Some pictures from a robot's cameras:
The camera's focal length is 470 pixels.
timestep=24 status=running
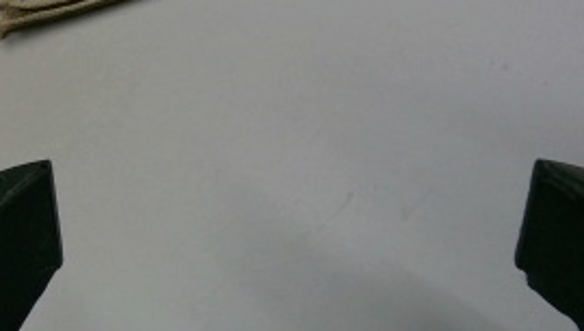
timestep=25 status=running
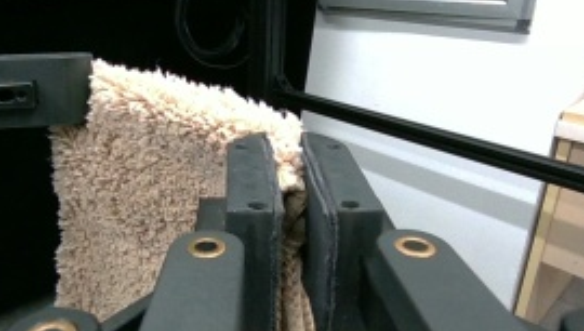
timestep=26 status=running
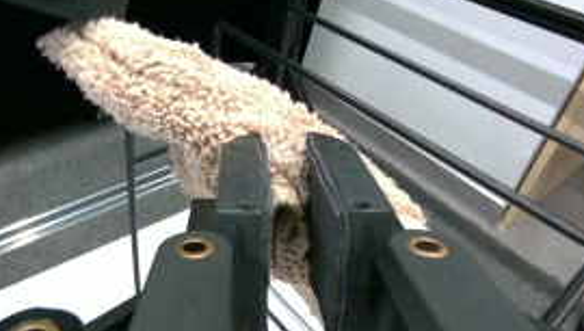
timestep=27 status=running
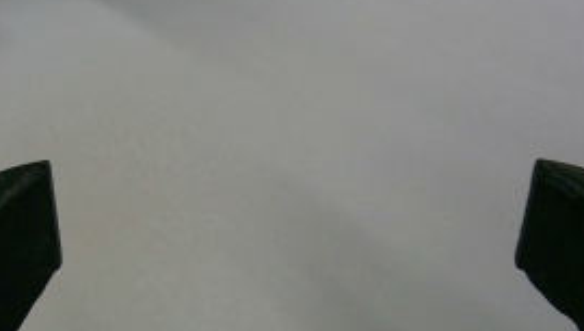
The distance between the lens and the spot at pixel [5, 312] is 7.0 centimetres.
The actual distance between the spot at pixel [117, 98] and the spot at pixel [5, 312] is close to 20.8 centimetres.
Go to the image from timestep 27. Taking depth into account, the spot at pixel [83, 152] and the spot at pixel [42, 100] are 6.1 centimetres apart.
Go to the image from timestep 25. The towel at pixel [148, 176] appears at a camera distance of 16.2 centimetres.
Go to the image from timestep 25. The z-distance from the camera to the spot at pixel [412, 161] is 146.2 centimetres.
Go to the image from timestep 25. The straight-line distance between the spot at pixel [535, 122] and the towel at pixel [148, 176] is 122.2 centimetres.
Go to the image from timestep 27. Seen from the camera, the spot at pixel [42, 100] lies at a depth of 26.8 centimetres.
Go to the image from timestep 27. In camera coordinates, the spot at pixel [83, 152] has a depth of 23.8 centimetres.
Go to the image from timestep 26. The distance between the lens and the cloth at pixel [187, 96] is 10.7 centimetres.
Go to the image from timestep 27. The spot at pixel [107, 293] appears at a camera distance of 18.9 centimetres.
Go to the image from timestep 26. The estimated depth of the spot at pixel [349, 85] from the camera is 168.6 centimetres.
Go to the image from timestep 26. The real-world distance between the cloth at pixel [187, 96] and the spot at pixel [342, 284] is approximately 5.7 centimetres.
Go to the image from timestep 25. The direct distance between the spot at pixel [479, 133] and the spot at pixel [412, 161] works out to 22.7 centimetres.
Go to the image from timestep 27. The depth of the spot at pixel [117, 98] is 26.0 centimetres.
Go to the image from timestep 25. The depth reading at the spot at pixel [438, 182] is 142.6 centimetres.
